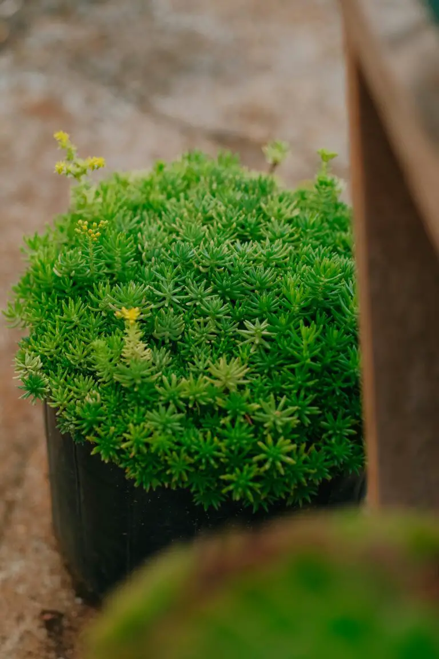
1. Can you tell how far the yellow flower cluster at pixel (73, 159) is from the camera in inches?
22.0
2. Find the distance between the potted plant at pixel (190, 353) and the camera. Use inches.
19.1
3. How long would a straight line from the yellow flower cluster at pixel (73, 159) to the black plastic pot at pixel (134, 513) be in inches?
7.1
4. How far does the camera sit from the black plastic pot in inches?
19.9
